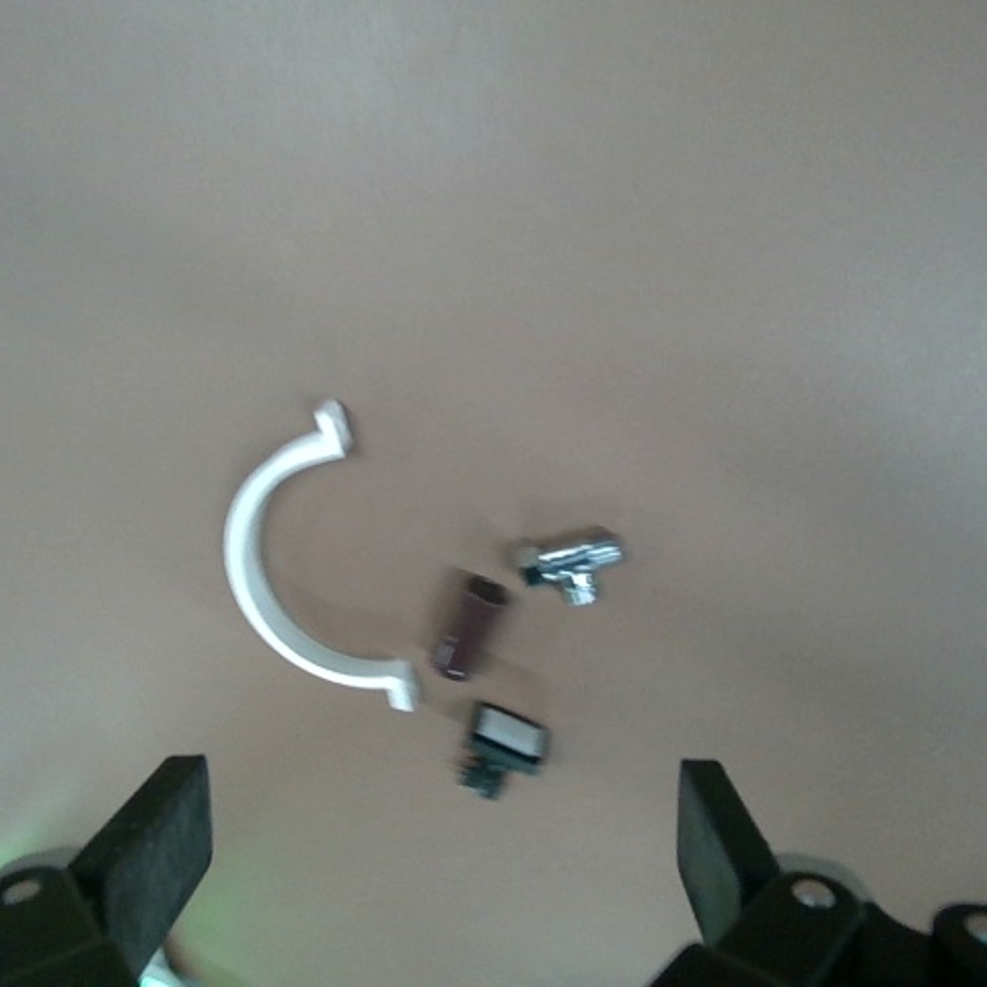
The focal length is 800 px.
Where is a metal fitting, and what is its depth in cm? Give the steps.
Position in the image: (566, 560)
Edges: (527, 582), (621, 558)
Size in the image = √((621 - 527)² + (582 - 558)²) = 97 px
Actual size ≈ 5.7 cm
Distance from the camera = focal length × actual size / size in the image = 800 × 5.7 / 97 = 47.0 cm
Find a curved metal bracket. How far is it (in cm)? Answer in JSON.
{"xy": [330, 443], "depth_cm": 46.1}
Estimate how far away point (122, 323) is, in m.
0.474
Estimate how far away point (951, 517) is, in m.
0.455
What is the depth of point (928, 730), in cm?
49.9
